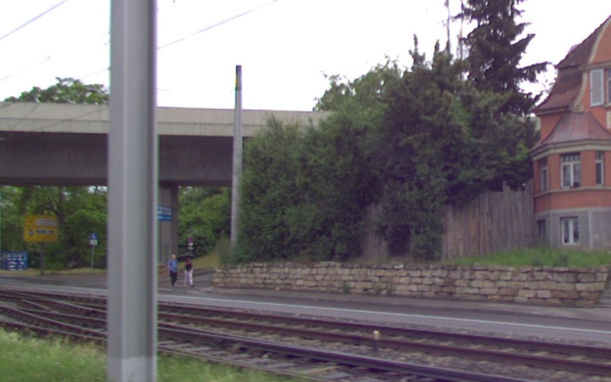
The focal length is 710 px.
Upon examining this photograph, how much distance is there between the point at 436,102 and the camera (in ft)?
89.5

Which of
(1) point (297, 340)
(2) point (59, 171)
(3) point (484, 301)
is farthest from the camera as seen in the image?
(2) point (59, 171)

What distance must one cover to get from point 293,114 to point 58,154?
50.6ft

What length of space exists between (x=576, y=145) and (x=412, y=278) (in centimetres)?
865

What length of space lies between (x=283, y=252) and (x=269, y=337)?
22.1 meters

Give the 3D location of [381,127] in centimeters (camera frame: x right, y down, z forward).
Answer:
(327, -260, 3004)

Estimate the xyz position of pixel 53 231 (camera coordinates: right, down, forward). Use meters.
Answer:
(-18.87, 3.19, 58.95)

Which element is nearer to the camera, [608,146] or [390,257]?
[608,146]

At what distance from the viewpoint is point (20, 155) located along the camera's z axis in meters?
49.4

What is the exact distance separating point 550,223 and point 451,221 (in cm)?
426

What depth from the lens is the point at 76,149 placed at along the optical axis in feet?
162

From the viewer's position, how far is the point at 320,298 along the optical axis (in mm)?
27955

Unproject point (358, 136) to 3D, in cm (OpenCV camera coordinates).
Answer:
(244, -237, 3199)

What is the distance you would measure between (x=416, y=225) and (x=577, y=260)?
7.05 m

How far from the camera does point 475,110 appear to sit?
2737cm

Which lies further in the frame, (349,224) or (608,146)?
(349,224)

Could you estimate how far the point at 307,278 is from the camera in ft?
106

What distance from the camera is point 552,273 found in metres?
21.9

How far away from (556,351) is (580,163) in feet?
62.2

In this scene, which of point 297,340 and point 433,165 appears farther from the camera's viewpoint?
point 433,165

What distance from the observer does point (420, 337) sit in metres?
12.6

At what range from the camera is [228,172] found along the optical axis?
1965 inches

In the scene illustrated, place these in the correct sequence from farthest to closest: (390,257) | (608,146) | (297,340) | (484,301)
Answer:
(390,257) > (608,146) > (484,301) > (297,340)
